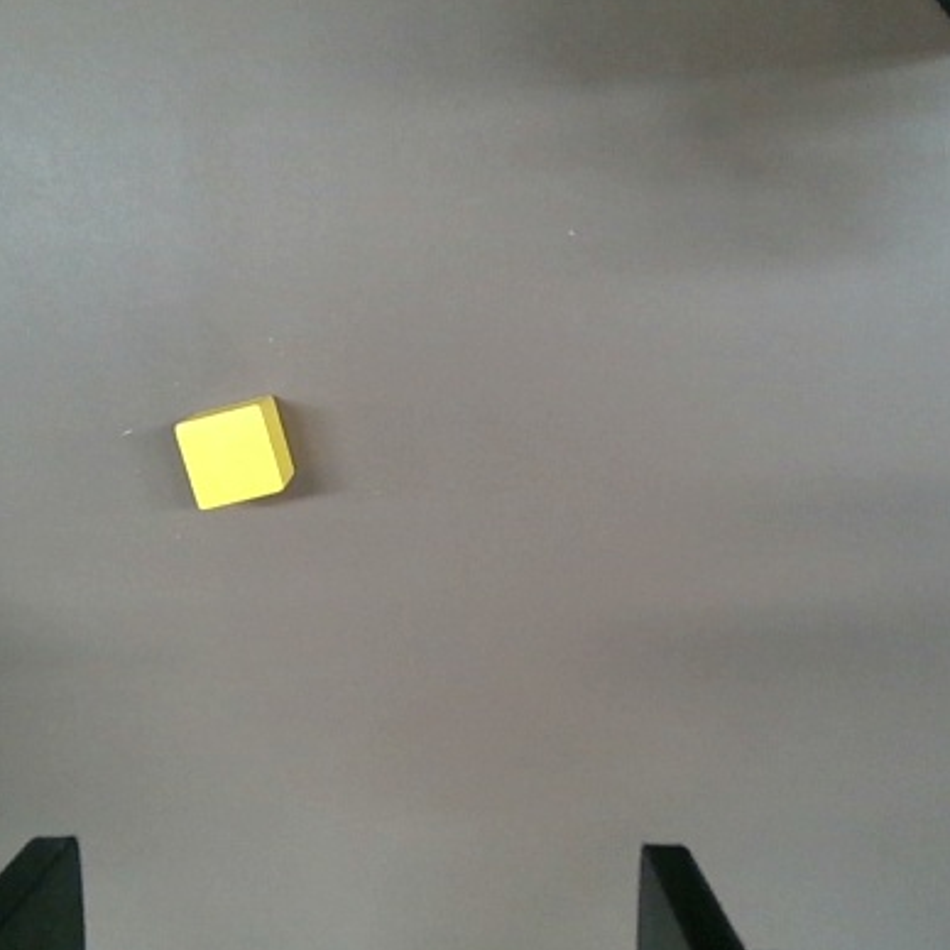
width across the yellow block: 58 millimetres.
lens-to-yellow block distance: 514 millimetres.
